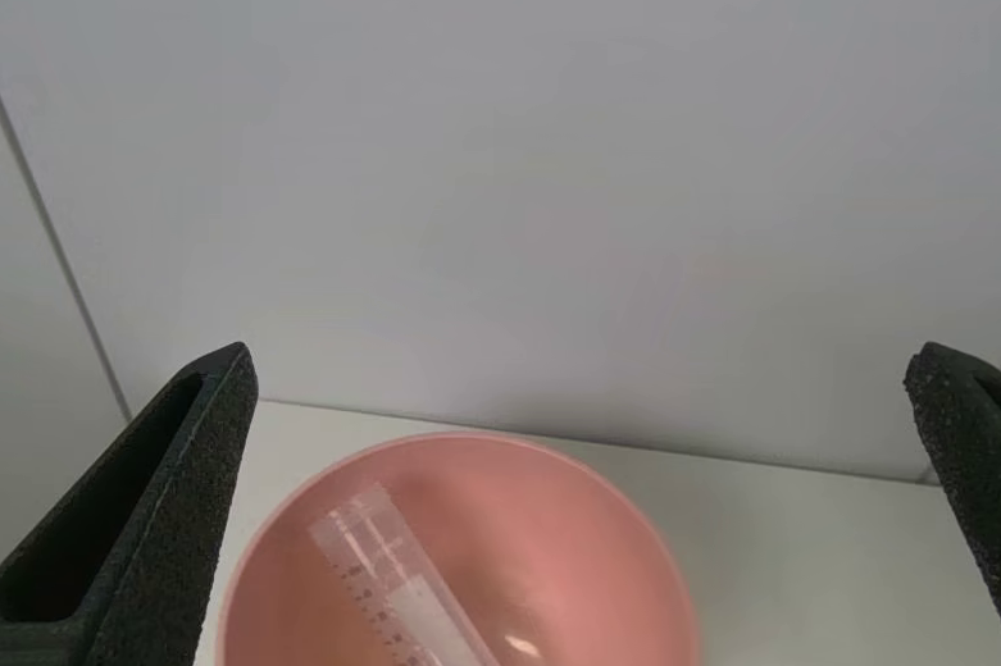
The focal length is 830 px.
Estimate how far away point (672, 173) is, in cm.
28.9
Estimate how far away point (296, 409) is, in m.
0.401
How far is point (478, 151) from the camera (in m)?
0.288
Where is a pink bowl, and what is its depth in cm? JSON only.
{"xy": [545, 546], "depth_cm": 31.8}
